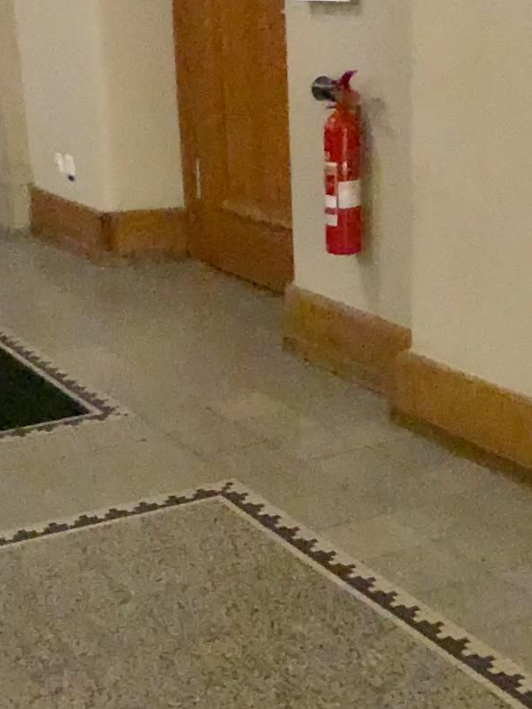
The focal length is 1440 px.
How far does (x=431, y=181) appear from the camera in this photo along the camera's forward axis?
12.3 feet

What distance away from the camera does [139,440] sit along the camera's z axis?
3969mm

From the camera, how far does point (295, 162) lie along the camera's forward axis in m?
4.61

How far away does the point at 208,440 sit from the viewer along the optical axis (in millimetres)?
3959

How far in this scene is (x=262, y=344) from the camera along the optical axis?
480cm

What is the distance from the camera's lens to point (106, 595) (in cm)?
302

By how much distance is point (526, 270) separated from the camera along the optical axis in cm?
345

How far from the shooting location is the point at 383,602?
295 centimetres
